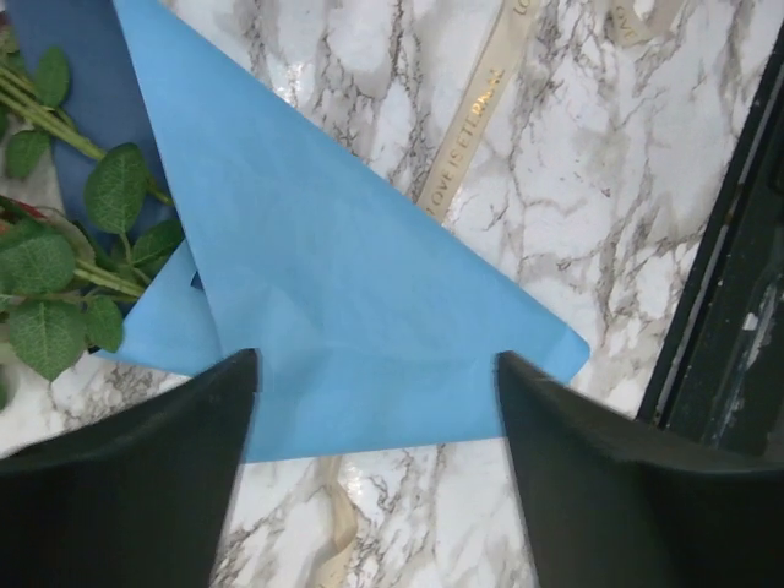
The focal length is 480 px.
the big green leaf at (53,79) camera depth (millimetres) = 270
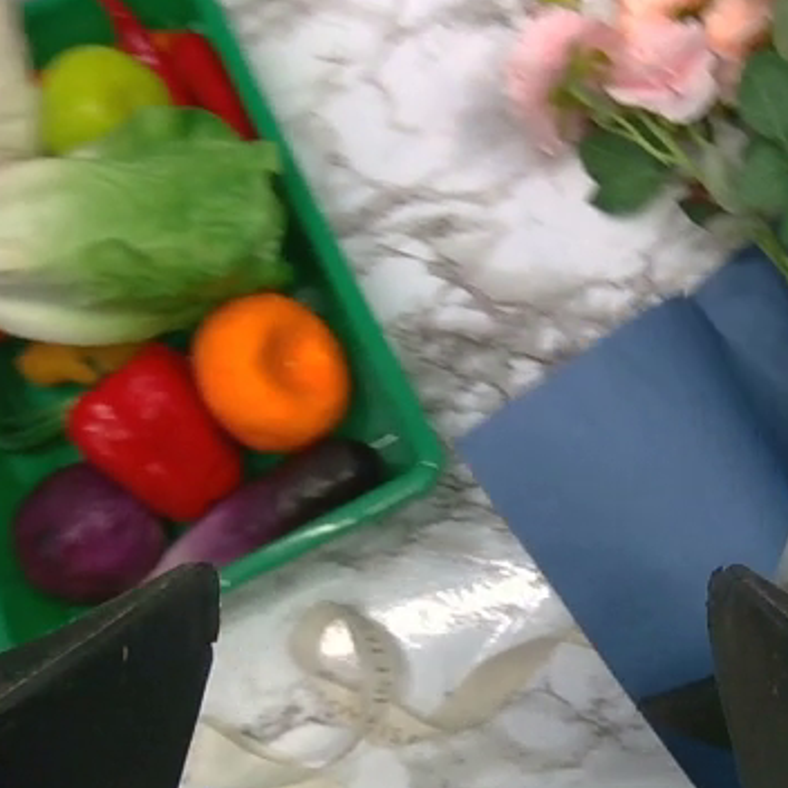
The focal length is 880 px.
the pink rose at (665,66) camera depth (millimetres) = 466
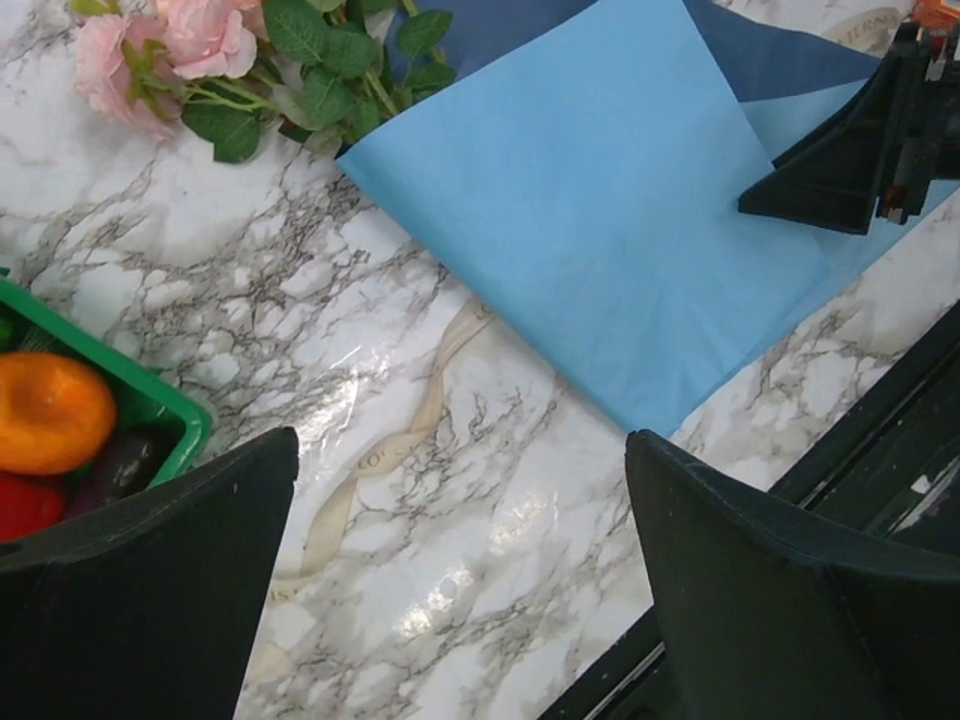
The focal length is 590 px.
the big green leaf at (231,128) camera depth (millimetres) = 417
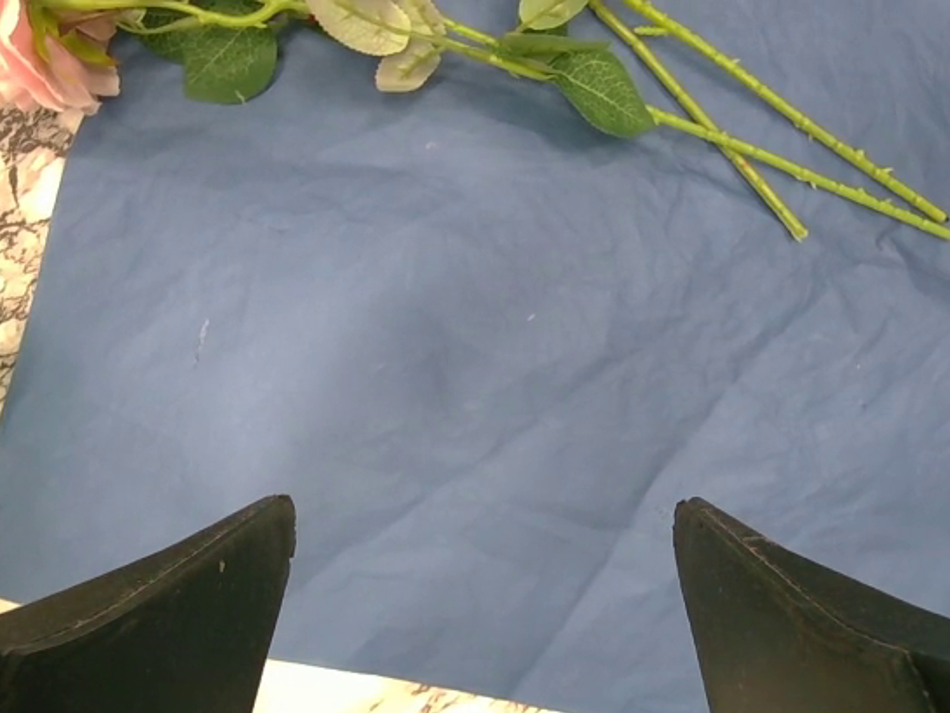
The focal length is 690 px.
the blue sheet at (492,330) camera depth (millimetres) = 309
